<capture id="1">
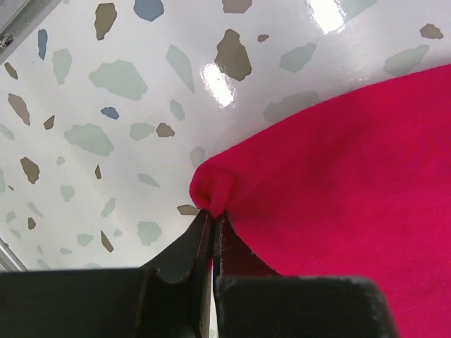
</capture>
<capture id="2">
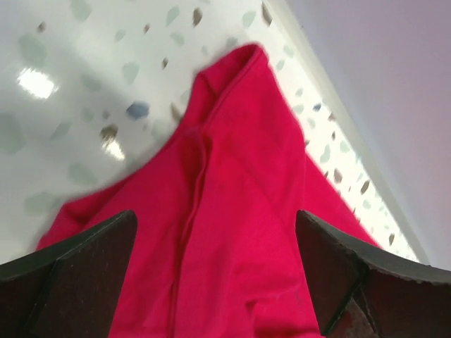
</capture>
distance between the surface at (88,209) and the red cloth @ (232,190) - 4.5 in
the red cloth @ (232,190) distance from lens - 9.6 in
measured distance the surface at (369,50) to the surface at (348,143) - 4.5 in
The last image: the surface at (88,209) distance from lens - 7.4 in
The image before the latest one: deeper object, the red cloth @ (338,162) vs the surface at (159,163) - The surface at (159,163)
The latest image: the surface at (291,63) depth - 10.2 in
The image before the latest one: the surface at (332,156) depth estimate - 5.2 in
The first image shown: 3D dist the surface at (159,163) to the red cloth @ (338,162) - 3.9 in
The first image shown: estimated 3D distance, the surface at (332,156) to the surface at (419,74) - 1.9 in
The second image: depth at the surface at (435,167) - 12.1 in
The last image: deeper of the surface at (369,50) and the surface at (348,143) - The surface at (348,143)
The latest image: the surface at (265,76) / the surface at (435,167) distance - 9.1 in
